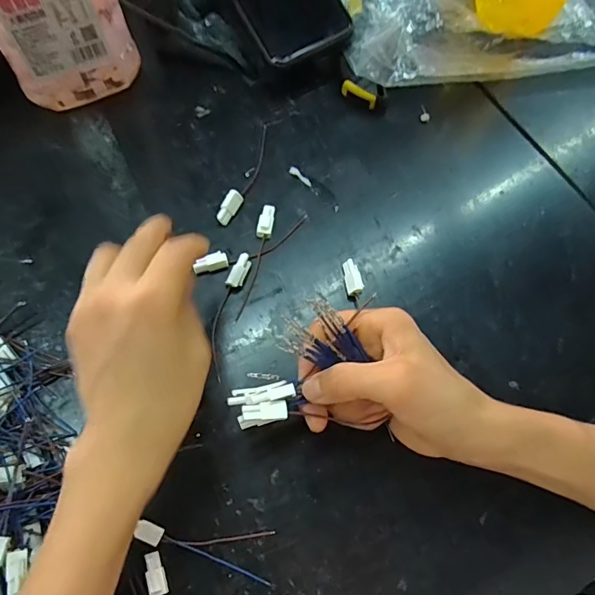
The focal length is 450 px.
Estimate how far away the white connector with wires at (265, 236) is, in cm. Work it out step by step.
Edges: (265, 205), (239, 319)
Real size ≈ 8.6 cm
Size in the image = √((265 - 239)² + (319 - 205)²) = 117 px
Distance from the camera = focal length · real size / size in the image = 450 · 8.6 / 117 = 33.1 cm
